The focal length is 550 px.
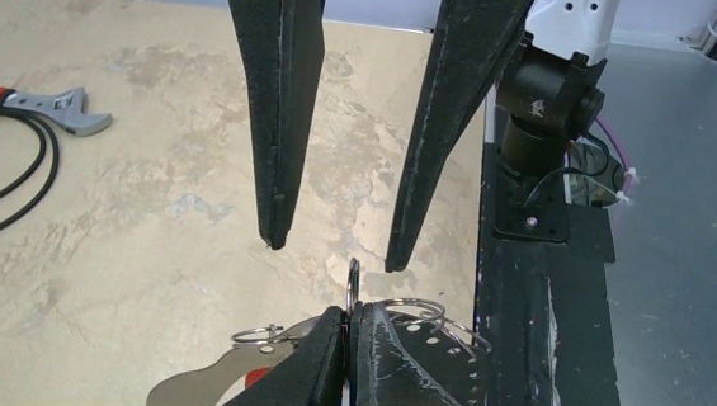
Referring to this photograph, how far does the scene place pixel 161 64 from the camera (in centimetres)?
68.3

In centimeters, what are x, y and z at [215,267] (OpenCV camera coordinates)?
(-12.6, 5.7, 48.6)

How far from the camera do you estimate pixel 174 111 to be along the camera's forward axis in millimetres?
624

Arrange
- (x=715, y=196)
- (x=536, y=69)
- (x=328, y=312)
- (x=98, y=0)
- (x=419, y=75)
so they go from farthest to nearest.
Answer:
(x=98, y=0) > (x=419, y=75) > (x=715, y=196) > (x=536, y=69) > (x=328, y=312)

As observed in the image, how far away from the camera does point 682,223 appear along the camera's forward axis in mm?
507

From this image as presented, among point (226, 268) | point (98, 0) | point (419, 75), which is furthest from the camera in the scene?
point (98, 0)

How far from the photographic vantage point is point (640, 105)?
2.056 feet

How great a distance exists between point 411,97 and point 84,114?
1.182 ft

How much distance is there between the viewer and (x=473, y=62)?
0.109m

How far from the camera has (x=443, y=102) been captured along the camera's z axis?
112 millimetres

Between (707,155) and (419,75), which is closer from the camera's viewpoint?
(707,155)

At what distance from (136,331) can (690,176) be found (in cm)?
55.1

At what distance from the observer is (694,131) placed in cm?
59.7

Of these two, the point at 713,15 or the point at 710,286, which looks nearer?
the point at 710,286

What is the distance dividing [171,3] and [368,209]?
0.464m

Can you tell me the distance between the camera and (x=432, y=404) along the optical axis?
80mm

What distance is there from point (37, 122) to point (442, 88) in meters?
0.618

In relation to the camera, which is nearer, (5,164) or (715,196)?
(715,196)

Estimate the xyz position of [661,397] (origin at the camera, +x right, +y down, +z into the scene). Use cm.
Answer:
(23.1, 14.9, 39.7)

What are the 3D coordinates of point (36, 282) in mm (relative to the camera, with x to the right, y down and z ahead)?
(-275, 68, 475)

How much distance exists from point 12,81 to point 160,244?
32.7 centimetres

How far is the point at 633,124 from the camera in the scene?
0.603 meters
